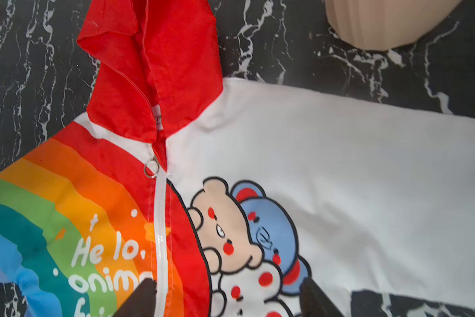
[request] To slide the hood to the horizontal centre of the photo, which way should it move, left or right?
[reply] Right.
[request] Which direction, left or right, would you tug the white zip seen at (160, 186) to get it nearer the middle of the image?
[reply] Right.
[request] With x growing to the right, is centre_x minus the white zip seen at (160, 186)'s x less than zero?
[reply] No.
